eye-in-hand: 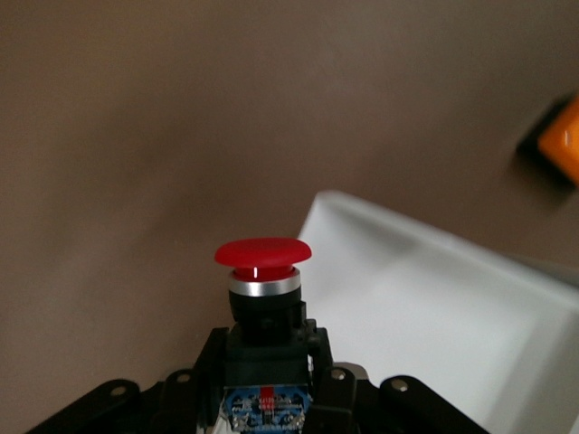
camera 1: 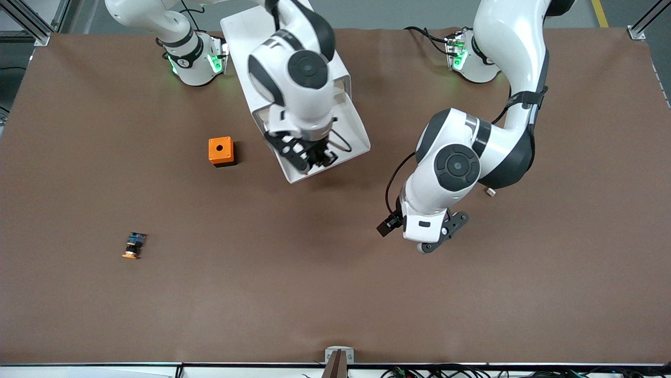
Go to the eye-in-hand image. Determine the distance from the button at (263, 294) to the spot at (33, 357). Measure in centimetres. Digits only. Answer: 40.2
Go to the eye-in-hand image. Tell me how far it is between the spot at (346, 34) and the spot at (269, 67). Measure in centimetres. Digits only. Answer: 9.0
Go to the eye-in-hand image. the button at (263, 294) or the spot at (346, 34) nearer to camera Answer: button at (263, 294)
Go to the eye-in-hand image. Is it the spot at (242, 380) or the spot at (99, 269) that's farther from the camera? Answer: spot at (99, 269)
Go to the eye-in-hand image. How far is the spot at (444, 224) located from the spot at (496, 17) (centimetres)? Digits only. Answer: 23.4
